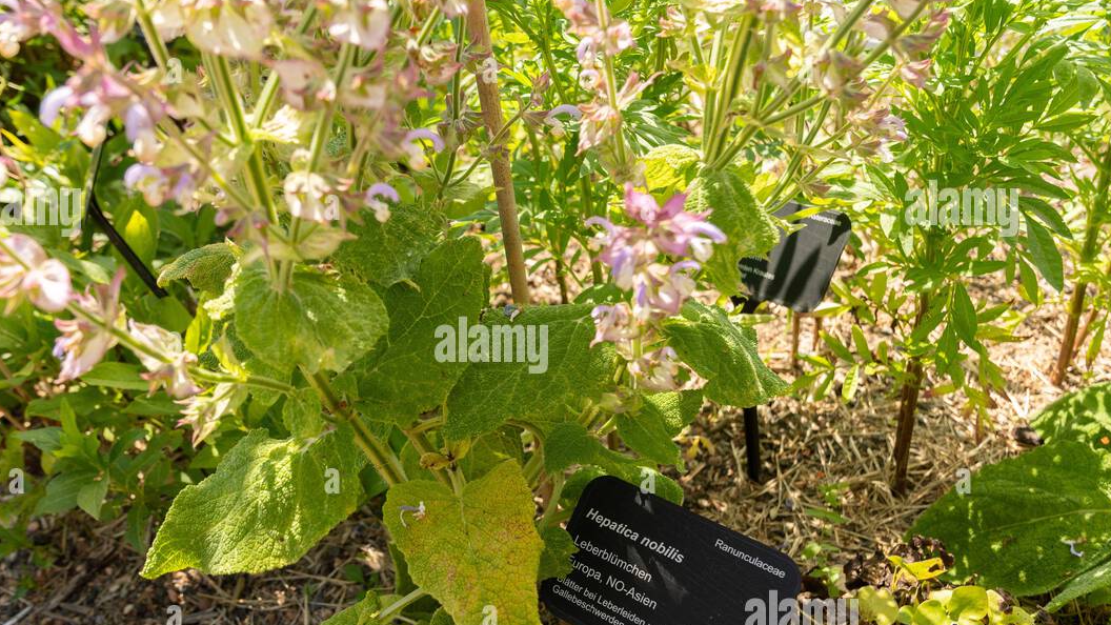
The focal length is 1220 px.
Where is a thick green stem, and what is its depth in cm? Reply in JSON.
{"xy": [1083, 265], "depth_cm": 90.5}
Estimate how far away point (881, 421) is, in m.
1.08
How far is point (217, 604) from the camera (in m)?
1.01
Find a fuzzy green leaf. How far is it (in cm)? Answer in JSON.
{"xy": [260, 505], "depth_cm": 67.2}
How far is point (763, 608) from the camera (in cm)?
67.4
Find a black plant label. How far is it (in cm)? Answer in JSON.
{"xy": [673, 589], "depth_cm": 69.5}
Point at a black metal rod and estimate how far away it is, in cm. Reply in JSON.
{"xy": [751, 418], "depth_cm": 96.5}
